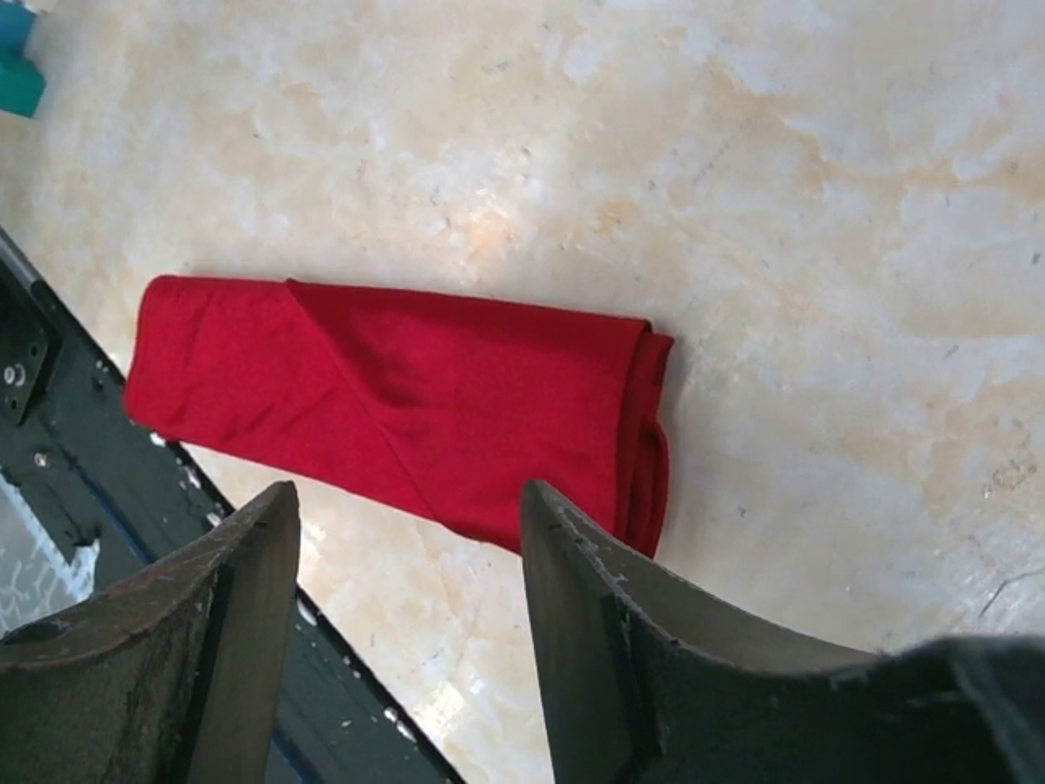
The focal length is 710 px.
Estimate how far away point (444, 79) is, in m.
0.271
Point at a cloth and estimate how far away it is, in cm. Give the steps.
Pixel: (425, 399)
Opposite edges: (388, 503), (415, 292)
Size in the image = √((415 - 388)² + (503 - 292)²) = 213 px
Real size ≈ 8.1 cm
Distance from the camera = focal length × real size / size in the image = 710 × 8.1 / 213 = 27.0 cm
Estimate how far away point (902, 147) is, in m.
0.195
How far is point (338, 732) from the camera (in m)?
0.313
